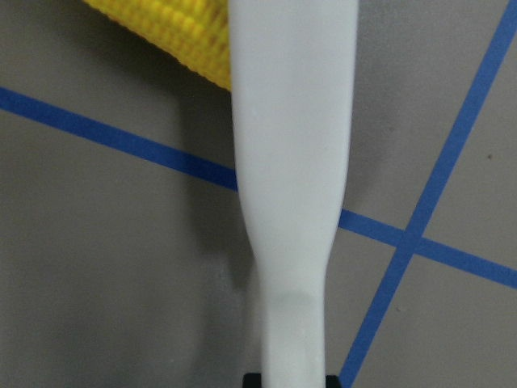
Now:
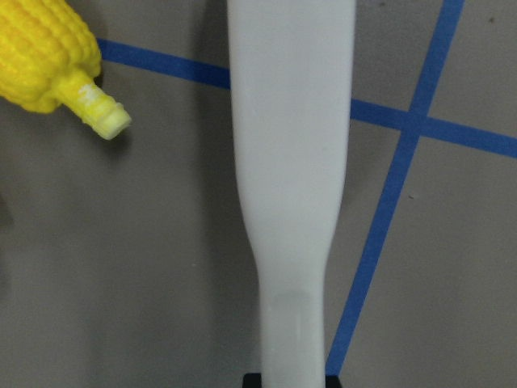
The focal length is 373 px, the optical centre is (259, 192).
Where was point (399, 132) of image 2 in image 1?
[394, 248]
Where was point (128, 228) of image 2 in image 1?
[108, 318]
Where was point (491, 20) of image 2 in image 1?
[489, 157]
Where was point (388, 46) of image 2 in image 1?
[393, 169]
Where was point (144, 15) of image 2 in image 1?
[154, 109]
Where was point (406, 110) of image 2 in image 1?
[403, 229]
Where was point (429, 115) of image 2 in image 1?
[424, 236]
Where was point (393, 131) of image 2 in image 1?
[388, 247]
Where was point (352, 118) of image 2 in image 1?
[351, 231]
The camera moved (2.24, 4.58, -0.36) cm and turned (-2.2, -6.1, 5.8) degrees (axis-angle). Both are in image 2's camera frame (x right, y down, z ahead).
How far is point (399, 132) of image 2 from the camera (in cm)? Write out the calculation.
Match in image 1: (394, 248)
Lens distortion: small
With the camera's turn undone = (394, 248) rotated by (2.2, 6.1, -5.8) degrees = (445, 219)
Disparity in y = 219 − 132 = 87 px
Pixels from centre = 219 − 192 = 27 px
Depth = (focal length × move down − pixels from centre × move ahead) ÷ disparity = (373 × 4.58 − 27 × (-0.36)) ÷ 87 = (1708.34 − (-9.72)) ÷ 87 = 1718.06 ÷ 87 = 19.7 cm
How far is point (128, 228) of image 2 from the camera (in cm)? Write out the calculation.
Match in image 1: (108, 318)
Lens distortion: small
With the camera's turn undone = (108, 318) rotated by (2.2, 6.1, -5.8) degrees = (166, 310)
Disparity in y = 310 − 228 = 82 px
Pixels from centre = 310 − 192 = 118 px
Depth = (focal length × move down − pixels from centre × move ahead) ÷ disparity = (373 × 4.58 − 118 × (-0.36)) ÷ 82 = (1708.34 − (-42.48)) ÷ 82 = 1750.82 ÷ 82 = 21.4 cm
